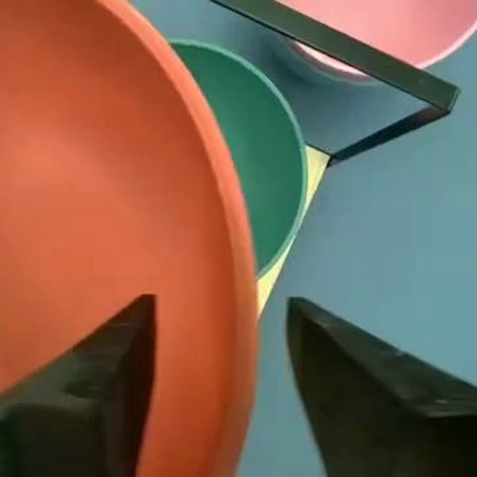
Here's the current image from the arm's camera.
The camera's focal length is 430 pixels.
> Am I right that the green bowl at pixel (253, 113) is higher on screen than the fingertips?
Yes.
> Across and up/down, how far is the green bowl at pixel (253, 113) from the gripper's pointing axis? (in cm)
You'd move 2.9 centimetres to the right and 3.8 centimetres up.
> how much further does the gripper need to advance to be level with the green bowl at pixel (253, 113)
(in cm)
15.9 centimetres in the pointing direction.
